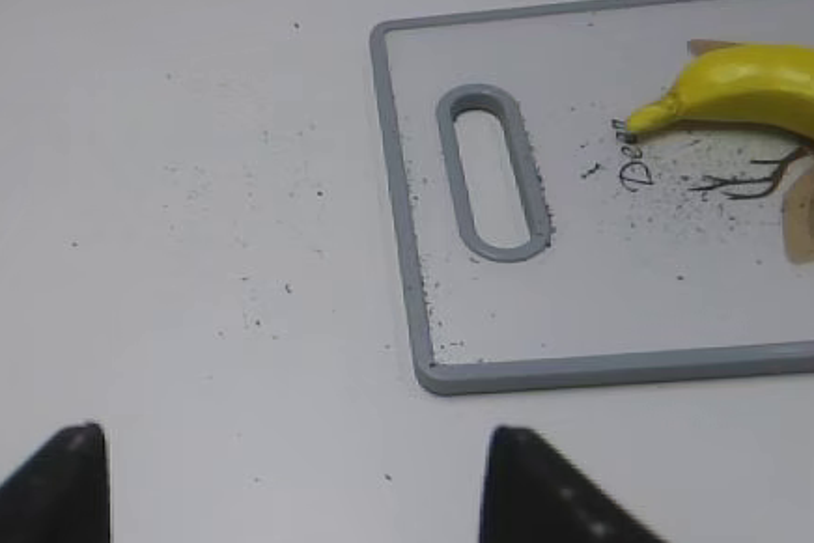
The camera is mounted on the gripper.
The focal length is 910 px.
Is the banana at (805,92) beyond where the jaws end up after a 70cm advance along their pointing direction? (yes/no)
no
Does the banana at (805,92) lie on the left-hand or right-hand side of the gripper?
right
